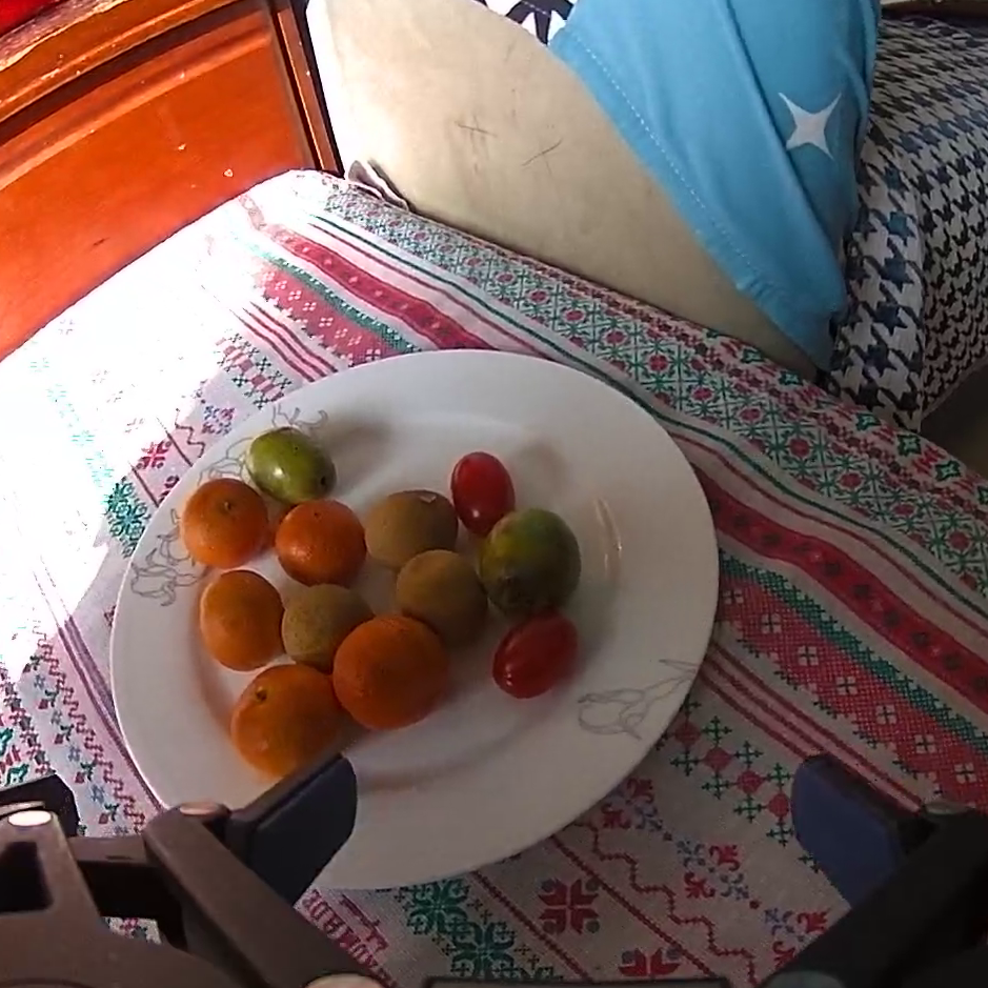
Width-wise, the orange at pixel x=387, y=664 comes in at 0.03 m.
